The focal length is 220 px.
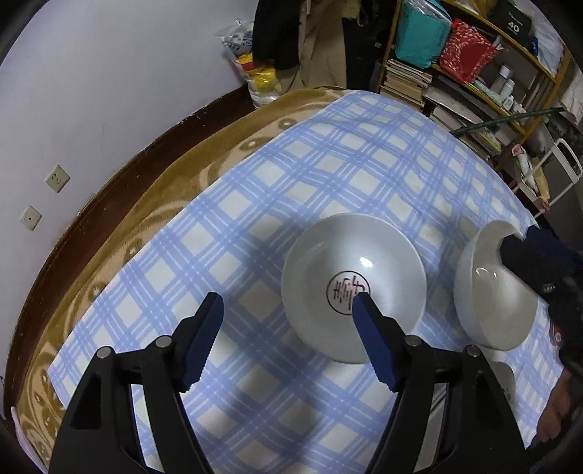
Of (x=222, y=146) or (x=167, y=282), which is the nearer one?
(x=167, y=282)

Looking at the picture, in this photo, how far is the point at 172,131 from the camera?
0.827 meters

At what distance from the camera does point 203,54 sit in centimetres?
64.7

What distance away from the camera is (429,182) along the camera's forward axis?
0.253 metres

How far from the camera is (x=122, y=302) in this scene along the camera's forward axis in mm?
190

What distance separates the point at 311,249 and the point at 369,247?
0.053 meters

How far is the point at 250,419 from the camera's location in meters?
0.145

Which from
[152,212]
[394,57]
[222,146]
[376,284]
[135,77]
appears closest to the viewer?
[376,284]

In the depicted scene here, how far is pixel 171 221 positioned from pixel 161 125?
822 millimetres

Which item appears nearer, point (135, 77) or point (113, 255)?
point (113, 255)

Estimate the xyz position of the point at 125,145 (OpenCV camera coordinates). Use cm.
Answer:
(-66.7, -37.6, 68.9)

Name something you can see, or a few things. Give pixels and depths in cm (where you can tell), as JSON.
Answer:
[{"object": "brown blanket", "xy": [175, 171], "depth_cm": 37.3}, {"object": "blue checked cloth", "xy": [310, 171], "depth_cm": 25.9}, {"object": "larger plain white bowl", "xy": [488, 303]}]

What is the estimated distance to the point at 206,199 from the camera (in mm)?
247

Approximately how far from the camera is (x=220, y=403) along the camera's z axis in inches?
5.92

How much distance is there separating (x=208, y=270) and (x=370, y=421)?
21.7 cm

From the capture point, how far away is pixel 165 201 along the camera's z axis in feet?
0.869

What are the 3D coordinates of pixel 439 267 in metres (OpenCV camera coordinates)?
(0.163, 0.032, 0.202)

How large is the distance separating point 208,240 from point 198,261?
0.025 meters
